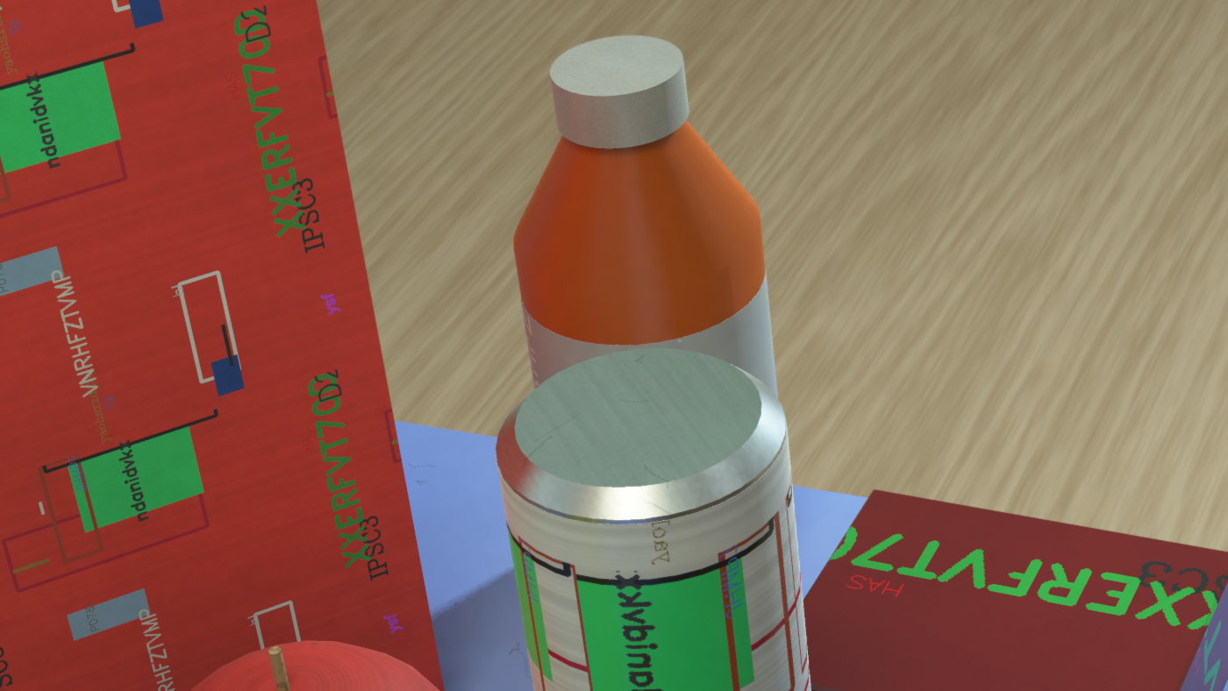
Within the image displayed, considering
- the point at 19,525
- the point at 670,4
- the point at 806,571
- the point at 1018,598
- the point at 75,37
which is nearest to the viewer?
the point at 75,37

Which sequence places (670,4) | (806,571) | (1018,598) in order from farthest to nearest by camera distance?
(670,4) > (806,571) > (1018,598)

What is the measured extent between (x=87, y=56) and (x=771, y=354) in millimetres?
192

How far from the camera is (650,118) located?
589mm

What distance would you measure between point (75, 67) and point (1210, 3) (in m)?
1.938

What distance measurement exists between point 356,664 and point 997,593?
14.8cm

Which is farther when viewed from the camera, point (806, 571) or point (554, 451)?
point (806, 571)

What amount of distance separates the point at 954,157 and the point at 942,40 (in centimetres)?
21.3

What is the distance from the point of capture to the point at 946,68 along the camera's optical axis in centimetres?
228.1

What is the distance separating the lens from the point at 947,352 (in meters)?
1.906

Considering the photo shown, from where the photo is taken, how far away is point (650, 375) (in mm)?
494

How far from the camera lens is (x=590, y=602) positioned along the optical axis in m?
0.476

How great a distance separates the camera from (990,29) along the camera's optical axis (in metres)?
2.336

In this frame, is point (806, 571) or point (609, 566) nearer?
point (609, 566)

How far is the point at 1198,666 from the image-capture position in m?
0.576

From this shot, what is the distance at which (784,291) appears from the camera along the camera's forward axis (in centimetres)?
200.1

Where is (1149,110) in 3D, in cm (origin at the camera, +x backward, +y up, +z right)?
(-217.7, 19.1, 43.6)

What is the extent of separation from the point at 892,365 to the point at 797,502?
4.016 feet

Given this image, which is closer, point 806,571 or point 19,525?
point 19,525

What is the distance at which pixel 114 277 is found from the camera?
1.752 ft

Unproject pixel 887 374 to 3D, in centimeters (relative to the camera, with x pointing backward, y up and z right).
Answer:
(-189.0, -2.1, 19.3)

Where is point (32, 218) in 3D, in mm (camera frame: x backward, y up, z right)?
(-521, 25, -113)

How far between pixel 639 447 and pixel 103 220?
125 mm
